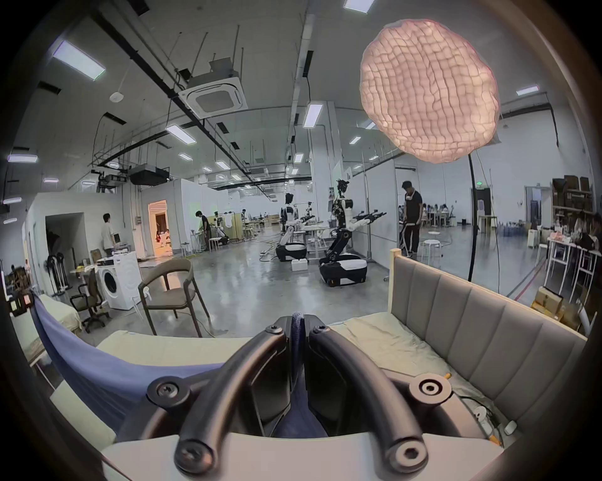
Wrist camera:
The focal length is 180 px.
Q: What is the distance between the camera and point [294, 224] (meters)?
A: 3.927 m
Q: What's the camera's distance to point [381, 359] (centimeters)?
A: 60.8 cm
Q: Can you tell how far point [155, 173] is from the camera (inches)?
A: 195.7 in
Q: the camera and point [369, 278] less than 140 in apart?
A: yep
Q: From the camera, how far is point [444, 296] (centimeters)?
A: 53.0 cm
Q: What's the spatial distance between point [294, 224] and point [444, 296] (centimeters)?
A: 351.5 cm
